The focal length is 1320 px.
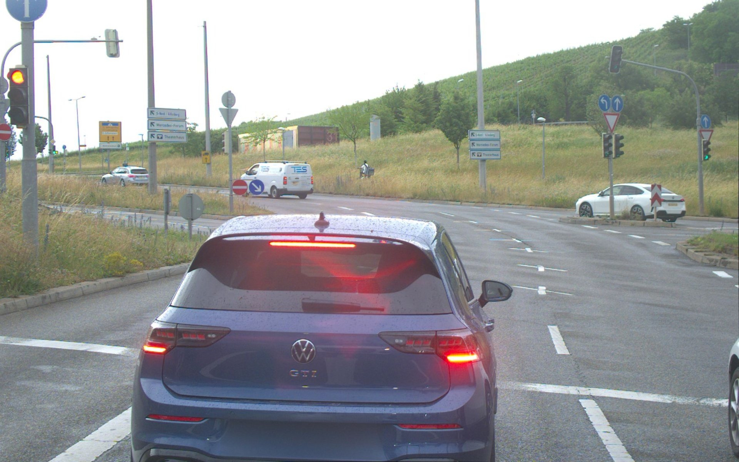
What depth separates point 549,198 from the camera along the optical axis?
61.8 meters

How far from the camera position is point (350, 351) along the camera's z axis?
19.0ft

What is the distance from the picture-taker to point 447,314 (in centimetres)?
573

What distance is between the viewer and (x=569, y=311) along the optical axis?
60.7ft

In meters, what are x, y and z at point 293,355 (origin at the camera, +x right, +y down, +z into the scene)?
(-0.32, 0.56, 5.77)

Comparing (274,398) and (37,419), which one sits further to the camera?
(37,419)

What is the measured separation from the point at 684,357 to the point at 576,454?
19.2 feet

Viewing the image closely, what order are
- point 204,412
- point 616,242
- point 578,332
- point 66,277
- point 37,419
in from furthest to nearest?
point 616,242 → point 66,277 → point 578,332 → point 37,419 → point 204,412

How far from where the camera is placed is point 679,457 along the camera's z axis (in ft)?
27.0

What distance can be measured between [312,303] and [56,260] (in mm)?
12235

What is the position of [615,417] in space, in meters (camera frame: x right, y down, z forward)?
(1.84, 1.40, 9.78)

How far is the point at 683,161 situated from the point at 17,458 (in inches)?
2843

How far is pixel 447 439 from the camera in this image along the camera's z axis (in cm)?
571

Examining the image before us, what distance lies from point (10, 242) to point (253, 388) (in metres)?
11.9

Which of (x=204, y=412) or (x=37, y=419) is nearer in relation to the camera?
(x=204, y=412)

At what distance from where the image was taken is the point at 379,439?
18.7 feet

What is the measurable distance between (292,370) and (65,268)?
13806 millimetres

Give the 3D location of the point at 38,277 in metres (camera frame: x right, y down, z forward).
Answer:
(-4.27, 0.66, 17.16)

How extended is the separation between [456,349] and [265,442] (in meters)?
0.93

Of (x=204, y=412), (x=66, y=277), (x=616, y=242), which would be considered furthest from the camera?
(x=616, y=242)

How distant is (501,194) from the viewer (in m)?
65.1

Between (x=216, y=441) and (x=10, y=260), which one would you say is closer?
(x=216, y=441)

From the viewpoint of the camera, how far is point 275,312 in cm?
584
